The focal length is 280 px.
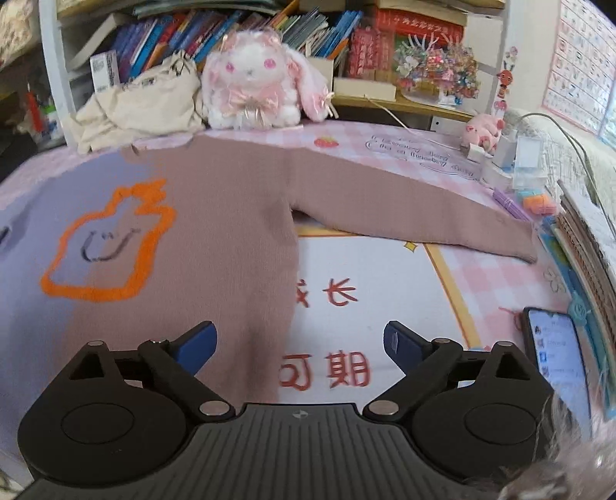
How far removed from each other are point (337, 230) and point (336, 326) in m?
0.10

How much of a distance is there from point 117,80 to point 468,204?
0.69 meters

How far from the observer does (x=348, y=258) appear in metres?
0.24

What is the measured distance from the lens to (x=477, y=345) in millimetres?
183

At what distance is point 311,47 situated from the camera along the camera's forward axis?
46.4 centimetres

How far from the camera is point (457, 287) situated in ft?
0.73

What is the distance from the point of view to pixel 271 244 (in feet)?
0.79

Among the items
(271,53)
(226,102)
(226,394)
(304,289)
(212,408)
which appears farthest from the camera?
(226,102)

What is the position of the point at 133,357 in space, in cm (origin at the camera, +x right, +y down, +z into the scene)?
(-5.2, 3.2, 7.7)

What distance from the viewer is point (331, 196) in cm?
30.1

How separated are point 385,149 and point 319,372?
1.163 feet

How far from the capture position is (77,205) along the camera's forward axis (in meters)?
0.29

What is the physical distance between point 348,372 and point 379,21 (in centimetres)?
60.3

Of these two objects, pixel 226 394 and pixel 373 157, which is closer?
pixel 226 394

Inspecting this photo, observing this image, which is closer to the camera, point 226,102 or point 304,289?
point 304,289

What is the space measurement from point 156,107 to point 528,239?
2.042ft

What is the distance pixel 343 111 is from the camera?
1.640ft

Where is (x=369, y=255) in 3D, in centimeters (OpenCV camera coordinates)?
(6.3, -0.1, 24.8)

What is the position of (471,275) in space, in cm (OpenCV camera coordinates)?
(16.3, 1.7, 23.4)

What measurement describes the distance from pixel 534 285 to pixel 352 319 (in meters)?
0.21

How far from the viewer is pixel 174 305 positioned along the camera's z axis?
7.84 inches

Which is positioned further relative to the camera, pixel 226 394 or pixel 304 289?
pixel 304 289

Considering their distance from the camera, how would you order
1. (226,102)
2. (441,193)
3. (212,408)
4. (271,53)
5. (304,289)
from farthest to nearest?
(226,102) → (271,53) → (441,193) → (304,289) → (212,408)
